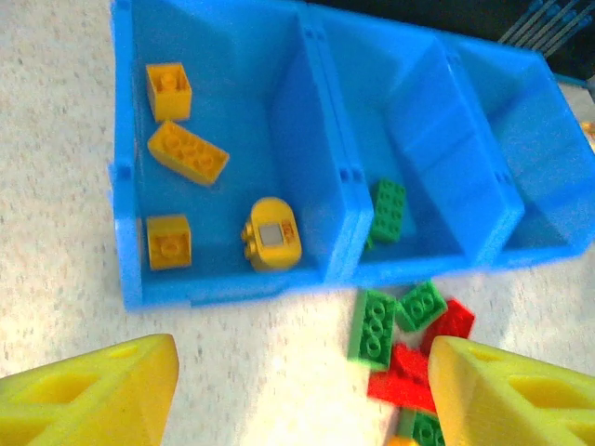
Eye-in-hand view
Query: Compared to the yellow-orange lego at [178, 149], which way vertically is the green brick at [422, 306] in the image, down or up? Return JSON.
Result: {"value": "down"}
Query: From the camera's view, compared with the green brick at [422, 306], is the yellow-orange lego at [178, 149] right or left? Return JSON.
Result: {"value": "left"}
